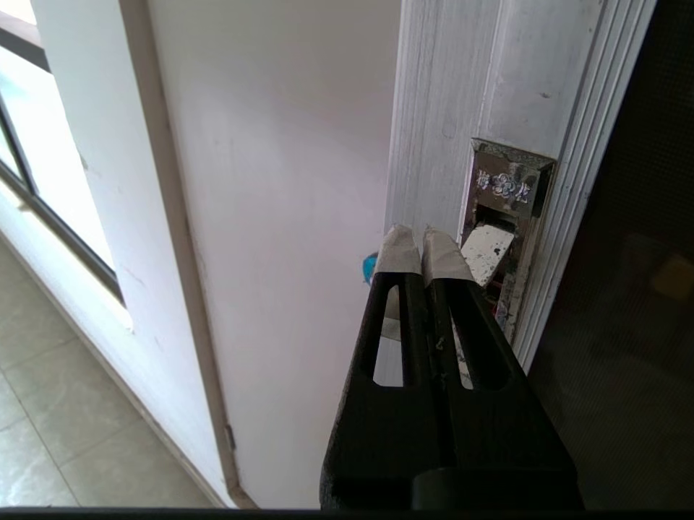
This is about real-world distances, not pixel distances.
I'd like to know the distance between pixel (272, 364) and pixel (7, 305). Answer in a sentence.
It comes to 6.8ft.
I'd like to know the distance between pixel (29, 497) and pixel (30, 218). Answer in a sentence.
It comes to 3.5ft.
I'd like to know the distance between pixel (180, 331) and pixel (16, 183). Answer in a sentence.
It comes to 5.2ft.
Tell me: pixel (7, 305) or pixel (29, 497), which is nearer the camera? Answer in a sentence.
Pretty sure it's pixel (29, 497).
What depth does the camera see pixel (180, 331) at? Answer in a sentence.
Pixel (180, 331) sits about 3.5ft away.
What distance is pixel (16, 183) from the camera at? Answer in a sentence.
The depth is 7.0ft.
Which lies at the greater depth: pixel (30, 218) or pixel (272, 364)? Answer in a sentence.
Pixel (30, 218) is deeper.
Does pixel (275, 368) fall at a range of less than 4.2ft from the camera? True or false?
true
